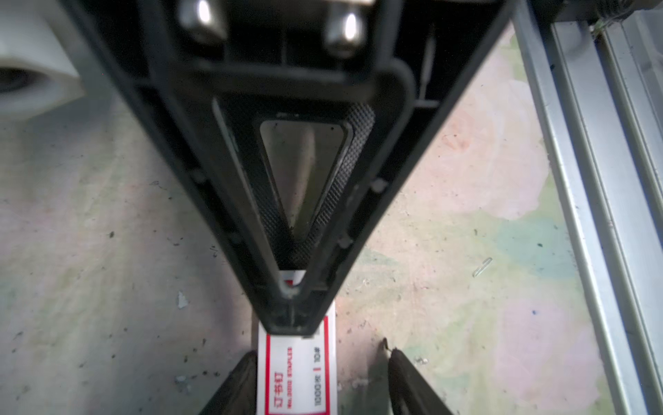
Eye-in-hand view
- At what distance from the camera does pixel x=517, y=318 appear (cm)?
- The depth is 10.5 centimeters.
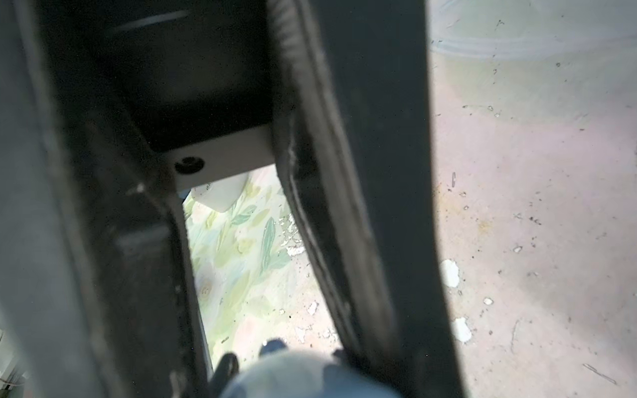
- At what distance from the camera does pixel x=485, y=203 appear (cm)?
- The depth is 26.0 centimeters.
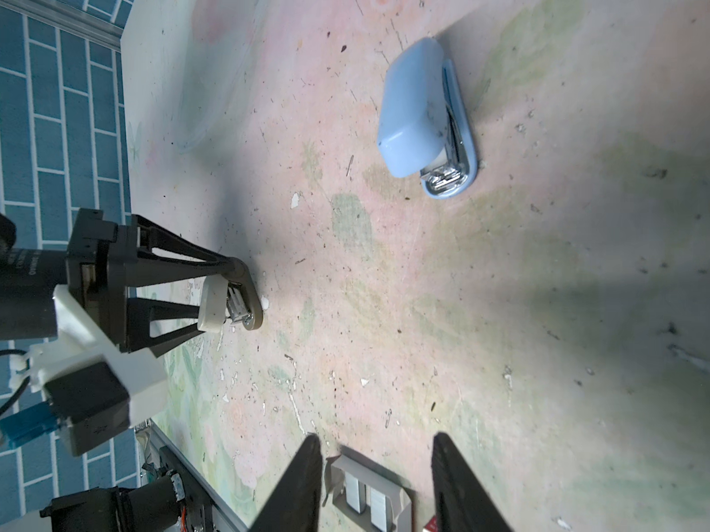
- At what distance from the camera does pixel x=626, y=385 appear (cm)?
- The depth is 10.0 centimeters.
